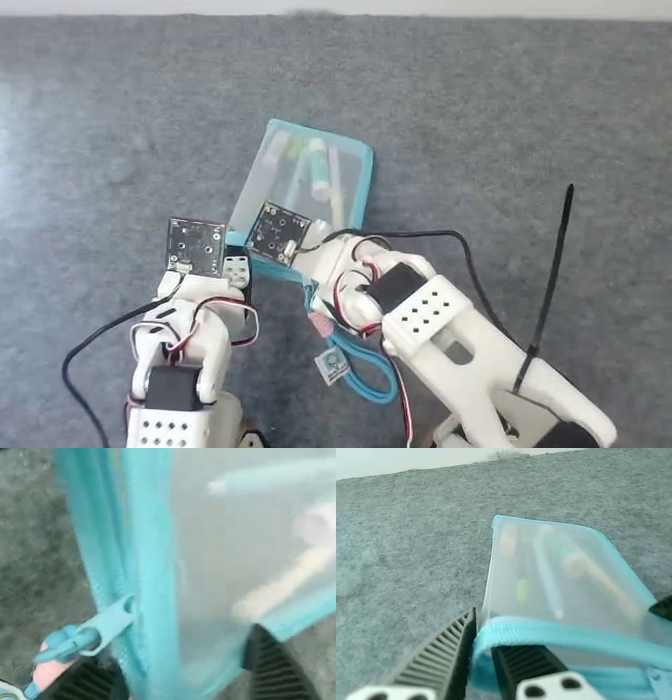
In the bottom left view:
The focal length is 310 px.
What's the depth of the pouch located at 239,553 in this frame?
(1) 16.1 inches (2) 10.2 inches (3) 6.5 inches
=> (3)
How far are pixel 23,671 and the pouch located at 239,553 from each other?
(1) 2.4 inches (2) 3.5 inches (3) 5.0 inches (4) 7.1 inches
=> (3)
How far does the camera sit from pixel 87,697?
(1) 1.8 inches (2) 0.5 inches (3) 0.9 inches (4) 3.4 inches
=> (4)
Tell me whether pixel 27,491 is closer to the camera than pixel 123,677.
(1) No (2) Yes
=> (1)
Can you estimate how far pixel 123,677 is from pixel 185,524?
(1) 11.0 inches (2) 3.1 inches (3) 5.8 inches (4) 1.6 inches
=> (2)
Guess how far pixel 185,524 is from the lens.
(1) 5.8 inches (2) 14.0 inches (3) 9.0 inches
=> (1)
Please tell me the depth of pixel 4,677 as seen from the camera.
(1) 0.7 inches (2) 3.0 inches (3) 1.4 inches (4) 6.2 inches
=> (4)
